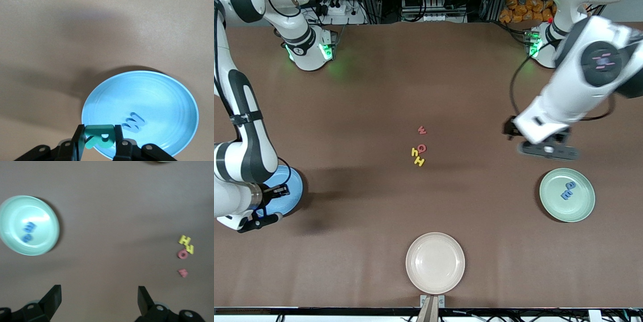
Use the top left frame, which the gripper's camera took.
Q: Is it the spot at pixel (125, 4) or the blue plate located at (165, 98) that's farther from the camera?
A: blue plate located at (165, 98)
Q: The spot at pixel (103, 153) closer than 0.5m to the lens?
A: Yep
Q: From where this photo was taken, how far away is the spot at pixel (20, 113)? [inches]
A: 11.0
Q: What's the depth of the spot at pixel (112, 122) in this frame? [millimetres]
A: 261
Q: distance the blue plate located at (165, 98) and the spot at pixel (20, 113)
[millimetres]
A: 283
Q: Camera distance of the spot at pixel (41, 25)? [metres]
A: 0.214
